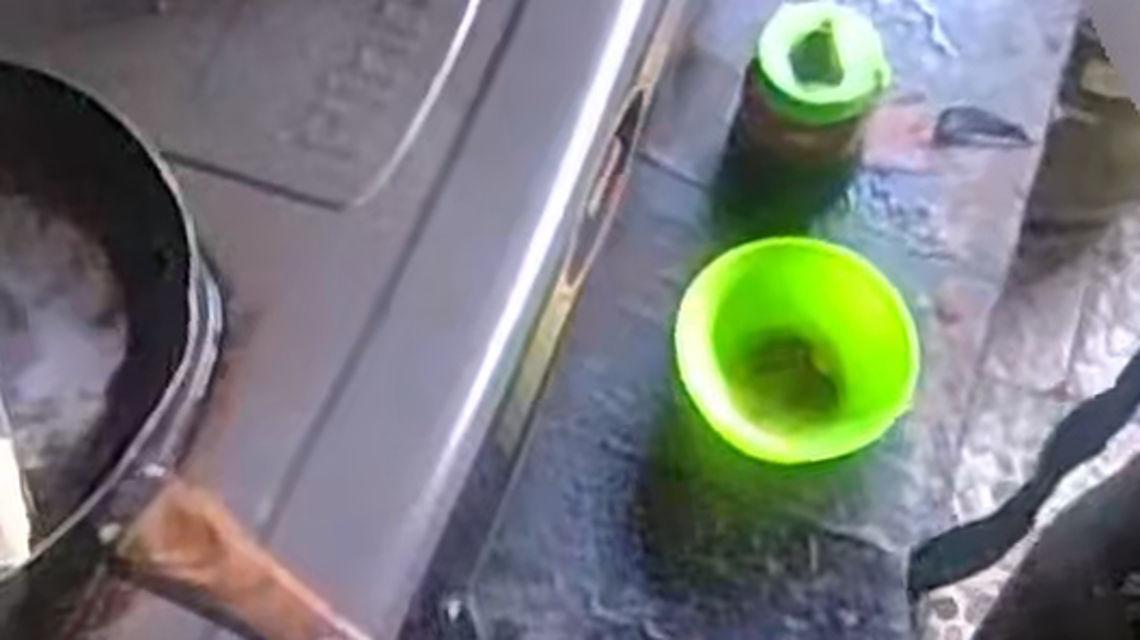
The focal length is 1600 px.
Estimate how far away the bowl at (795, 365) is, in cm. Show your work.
Edge pixels: (671, 347), (920, 347)
Actual span ≈ 12.2 cm
Span in the image = 920 - 671 = 249 px
Distance = focal length × actual span / span in the image = 1600 × 12.2 / 249 = 78.4 cm
